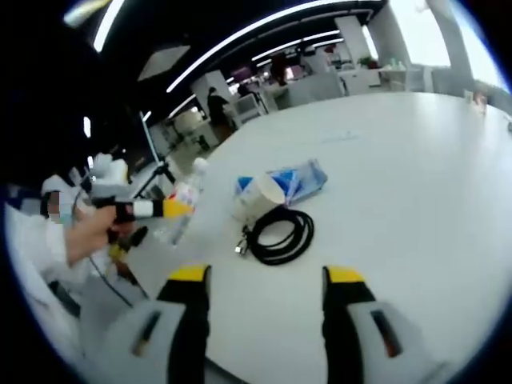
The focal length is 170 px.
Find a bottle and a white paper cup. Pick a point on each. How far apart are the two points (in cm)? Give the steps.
Bottle: at (187, 191), depth ≈ 27.4 cm
White paper cup: at (264, 194), depth ≈ 25.8 cm
Gap in the image plane ≈ 13.5 cm
Depth gap = 27.4 − 25.8 = 1.6 cm
Total distance = √(gap in the image plane² + depth gap²) = √(13.5² + 1.6²) = 13.6 cm
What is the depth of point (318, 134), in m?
0.521
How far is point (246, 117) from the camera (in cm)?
279.6
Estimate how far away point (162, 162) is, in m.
0.605
